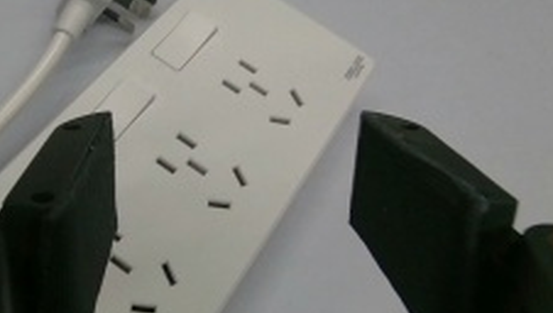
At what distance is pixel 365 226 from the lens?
110mm

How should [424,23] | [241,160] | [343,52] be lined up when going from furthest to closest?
[424,23]
[343,52]
[241,160]

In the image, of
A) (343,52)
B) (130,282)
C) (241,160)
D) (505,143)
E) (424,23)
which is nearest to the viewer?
(130,282)

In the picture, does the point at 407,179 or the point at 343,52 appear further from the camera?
the point at 343,52

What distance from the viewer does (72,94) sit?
0.696ft

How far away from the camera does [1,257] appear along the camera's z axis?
2.57 inches

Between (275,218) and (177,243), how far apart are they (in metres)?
0.04

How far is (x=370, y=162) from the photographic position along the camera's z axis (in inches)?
4.19

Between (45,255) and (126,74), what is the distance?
0.13 metres

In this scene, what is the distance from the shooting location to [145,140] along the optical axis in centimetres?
18.5

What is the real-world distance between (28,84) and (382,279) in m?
0.16

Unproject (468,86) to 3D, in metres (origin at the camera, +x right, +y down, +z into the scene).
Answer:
(0.093, -0.035, 0.277)

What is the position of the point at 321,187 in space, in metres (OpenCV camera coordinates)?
(0.018, 0.013, 0.228)

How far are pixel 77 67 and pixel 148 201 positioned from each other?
0.08 m

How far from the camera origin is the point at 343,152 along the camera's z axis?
239mm

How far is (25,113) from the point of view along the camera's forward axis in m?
0.20

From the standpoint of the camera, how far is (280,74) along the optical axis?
215 mm

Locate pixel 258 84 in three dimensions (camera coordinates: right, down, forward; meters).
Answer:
(-0.008, -0.028, 0.210)

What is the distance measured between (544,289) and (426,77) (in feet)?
0.69

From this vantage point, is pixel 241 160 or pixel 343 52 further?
pixel 343 52

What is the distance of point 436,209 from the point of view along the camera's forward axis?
88 mm

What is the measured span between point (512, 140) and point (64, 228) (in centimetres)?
24.3
